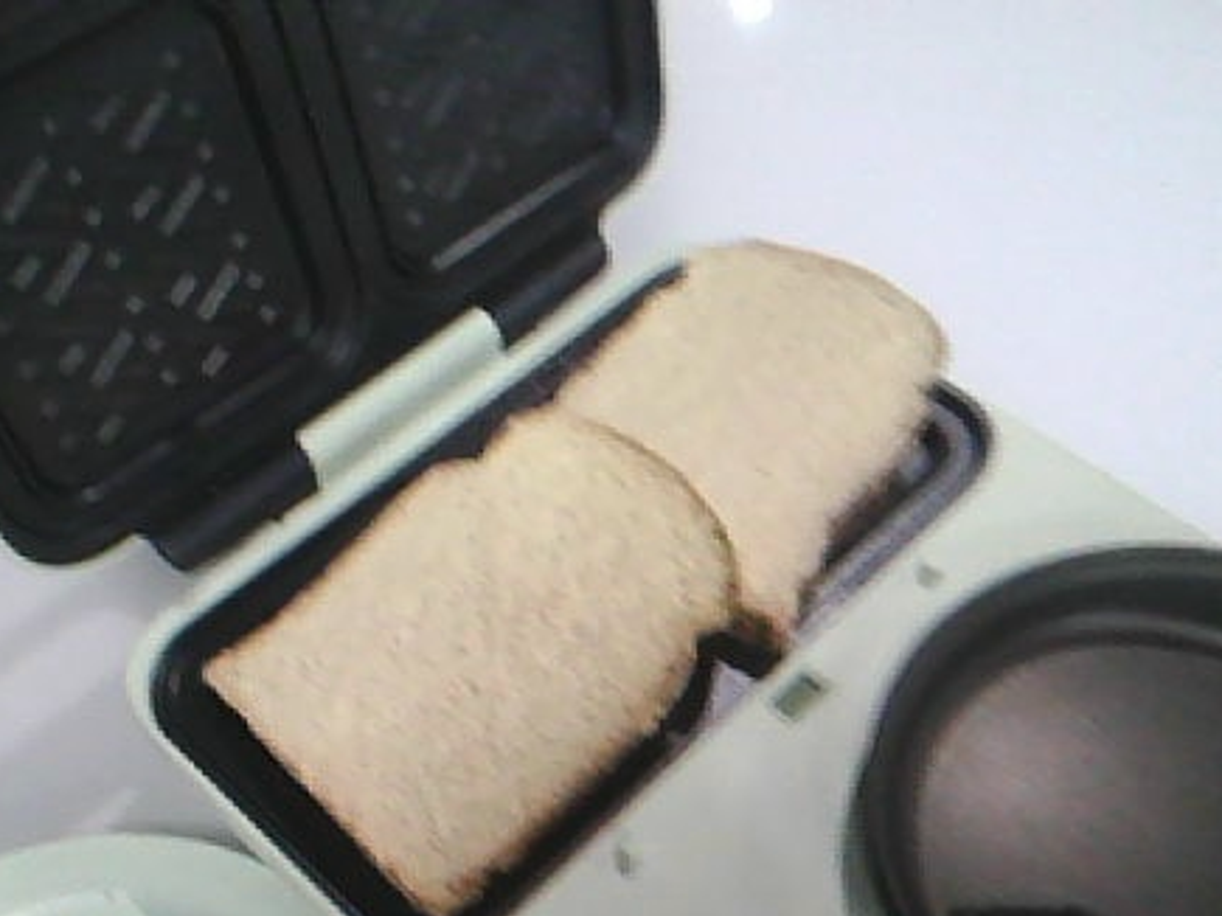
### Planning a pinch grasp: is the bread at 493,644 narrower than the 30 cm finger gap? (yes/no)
Yes

